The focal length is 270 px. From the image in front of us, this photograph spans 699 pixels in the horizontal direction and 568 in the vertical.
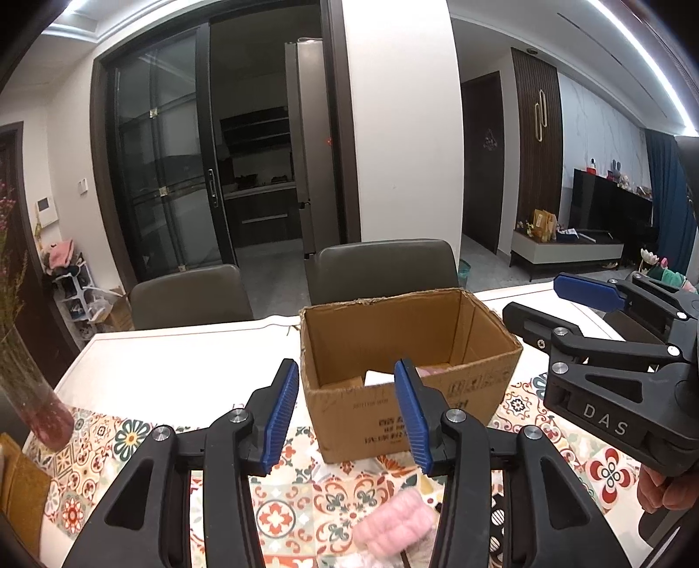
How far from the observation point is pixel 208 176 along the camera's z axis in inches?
47.04

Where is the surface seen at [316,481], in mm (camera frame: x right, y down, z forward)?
(-38, 227, 275)

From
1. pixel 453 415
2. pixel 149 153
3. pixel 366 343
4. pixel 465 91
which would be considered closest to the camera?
pixel 453 415

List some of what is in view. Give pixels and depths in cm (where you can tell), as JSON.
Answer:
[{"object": "patterned cloth", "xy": [302, 516], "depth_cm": 23.1}, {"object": "white sheet", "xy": [378, 378]}]

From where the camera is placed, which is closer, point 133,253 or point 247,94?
point 133,253

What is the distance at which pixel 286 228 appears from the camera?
3181 millimetres

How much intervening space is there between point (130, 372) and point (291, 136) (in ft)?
4.576

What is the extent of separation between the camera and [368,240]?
4.596 ft

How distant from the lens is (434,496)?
0.790 feet

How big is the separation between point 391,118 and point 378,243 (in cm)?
85.4

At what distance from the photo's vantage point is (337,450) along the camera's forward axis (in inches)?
10.74

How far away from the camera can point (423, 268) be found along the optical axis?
672 millimetres

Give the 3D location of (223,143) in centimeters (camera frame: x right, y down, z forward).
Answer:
(-156.4, -196.6, 276.3)

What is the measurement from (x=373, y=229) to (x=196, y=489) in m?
1.326

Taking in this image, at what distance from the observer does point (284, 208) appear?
10.083ft

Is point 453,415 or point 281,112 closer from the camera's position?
point 453,415

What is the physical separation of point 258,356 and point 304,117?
133.0 cm

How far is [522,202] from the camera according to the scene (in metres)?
2.089
